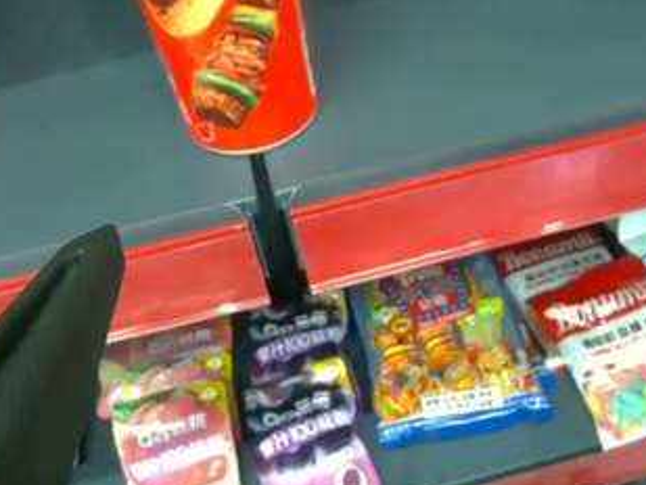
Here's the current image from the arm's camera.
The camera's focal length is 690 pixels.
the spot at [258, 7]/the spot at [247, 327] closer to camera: The spot at [258, 7]
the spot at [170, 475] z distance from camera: 25.5 in
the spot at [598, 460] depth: 24.4 in
